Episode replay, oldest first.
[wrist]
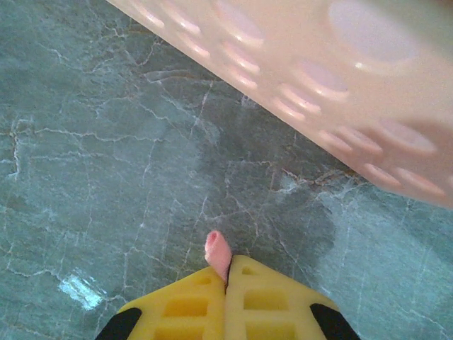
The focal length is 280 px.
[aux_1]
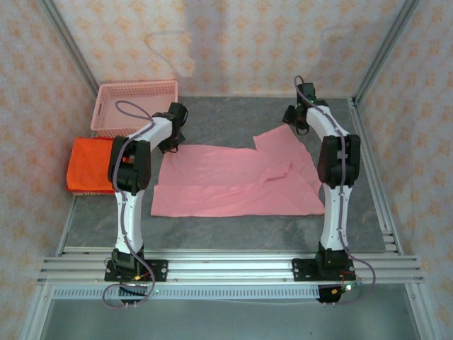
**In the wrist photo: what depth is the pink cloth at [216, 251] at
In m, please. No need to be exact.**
Around 0.09 metres

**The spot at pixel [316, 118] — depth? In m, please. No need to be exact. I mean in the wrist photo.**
Around 0.06 metres

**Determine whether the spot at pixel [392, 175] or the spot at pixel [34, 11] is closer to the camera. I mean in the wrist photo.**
The spot at pixel [392, 175]

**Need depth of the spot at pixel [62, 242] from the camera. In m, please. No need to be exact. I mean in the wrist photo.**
Around 0.10 metres

